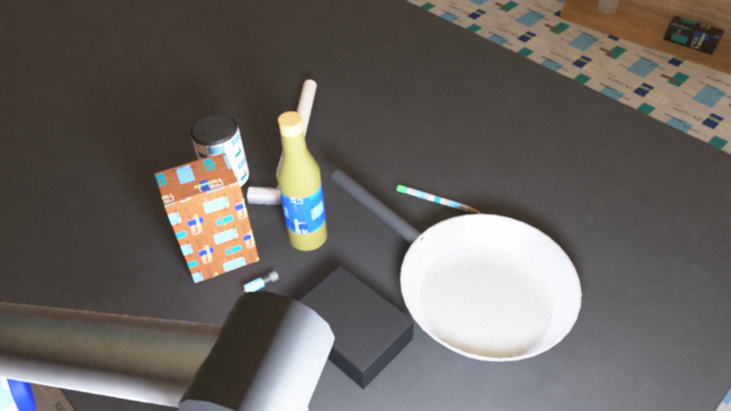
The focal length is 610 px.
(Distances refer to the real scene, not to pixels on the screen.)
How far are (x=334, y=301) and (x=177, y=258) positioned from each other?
0.273 metres

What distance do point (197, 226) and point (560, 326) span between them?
1.628 feet

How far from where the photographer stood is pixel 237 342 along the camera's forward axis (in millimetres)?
321

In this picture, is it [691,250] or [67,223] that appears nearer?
[691,250]

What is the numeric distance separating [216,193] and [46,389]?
3.312ft

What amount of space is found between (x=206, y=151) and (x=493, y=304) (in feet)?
1.601

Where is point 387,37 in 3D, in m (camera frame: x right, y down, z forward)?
(0.047, -0.362, 1.314)

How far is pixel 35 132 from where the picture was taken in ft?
3.710

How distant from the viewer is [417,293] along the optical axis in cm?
85.4

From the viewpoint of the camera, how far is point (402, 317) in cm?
78.4

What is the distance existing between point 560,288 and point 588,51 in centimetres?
179.2

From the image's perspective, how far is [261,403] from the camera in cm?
30.3

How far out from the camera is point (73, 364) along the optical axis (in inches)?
14.24

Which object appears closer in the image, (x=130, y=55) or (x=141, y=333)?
(x=141, y=333)

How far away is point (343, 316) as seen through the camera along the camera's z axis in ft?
2.581

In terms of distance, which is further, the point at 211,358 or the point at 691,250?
the point at 691,250

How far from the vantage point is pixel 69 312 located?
1.277 feet

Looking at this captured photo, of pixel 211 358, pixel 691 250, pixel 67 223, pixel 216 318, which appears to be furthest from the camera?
pixel 67 223

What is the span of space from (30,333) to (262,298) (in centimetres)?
15.9

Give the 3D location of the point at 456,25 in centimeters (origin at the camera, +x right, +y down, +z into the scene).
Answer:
(20.0, -39.6, 134.0)

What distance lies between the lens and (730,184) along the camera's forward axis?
0.992 meters

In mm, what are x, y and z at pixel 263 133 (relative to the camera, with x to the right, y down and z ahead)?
(-185, -132, 1111)

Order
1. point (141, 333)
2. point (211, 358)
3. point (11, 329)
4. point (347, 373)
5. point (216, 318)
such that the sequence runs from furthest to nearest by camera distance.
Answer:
point (216, 318) > point (347, 373) > point (11, 329) > point (141, 333) > point (211, 358)
